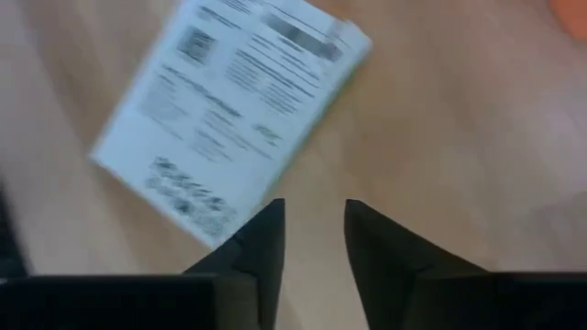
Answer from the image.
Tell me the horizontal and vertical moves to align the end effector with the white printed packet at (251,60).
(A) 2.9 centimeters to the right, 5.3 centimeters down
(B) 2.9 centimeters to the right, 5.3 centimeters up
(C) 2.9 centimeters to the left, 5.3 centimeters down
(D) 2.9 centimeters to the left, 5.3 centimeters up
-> (D)
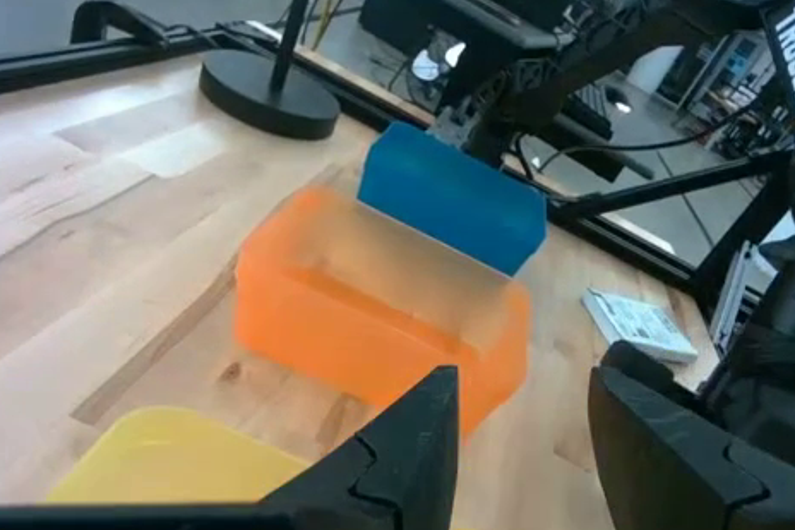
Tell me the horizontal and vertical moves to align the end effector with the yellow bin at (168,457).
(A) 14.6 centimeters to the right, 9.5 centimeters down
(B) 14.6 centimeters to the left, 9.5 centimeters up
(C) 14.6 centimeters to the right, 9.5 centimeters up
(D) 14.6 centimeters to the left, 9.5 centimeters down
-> (D)
